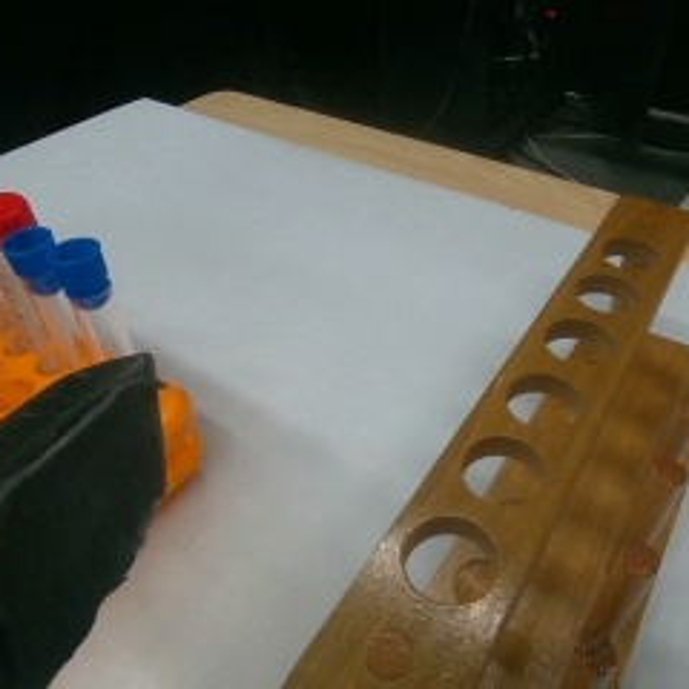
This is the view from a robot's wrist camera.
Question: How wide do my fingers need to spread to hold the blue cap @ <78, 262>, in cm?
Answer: Around 1.3 cm.

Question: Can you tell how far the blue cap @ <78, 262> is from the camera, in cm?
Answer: Around 19.1 cm.

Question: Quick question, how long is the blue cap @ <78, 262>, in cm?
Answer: Around 2.2 cm.

